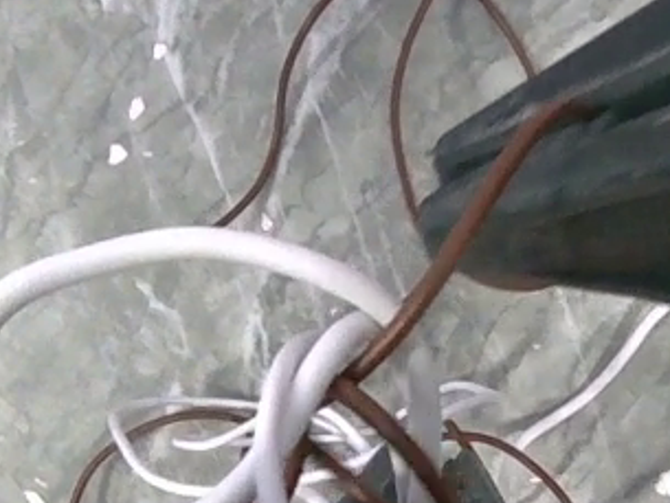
how far away is pixel (x=266, y=126) from the camera in this shot

Pixel (x=266, y=126) sits about 216 millimetres away.

how far away is pixel (x=609, y=139) from the camera in this shot

Pixel (x=609, y=139) sits about 88 millimetres away.

how far away is pixel (x=497, y=132) from the camera in this shot

Pixel (x=497, y=132) sits about 103 millimetres away.

how far away is pixel (x=411, y=189) from the camera in this shot

Pixel (x=411, y=189) sits about 213 millimetres away.

how far away is pixel (x=73, y=464) from the camera in this shot

Pixel (x=73, y=464) sits about 225 millimetres away.

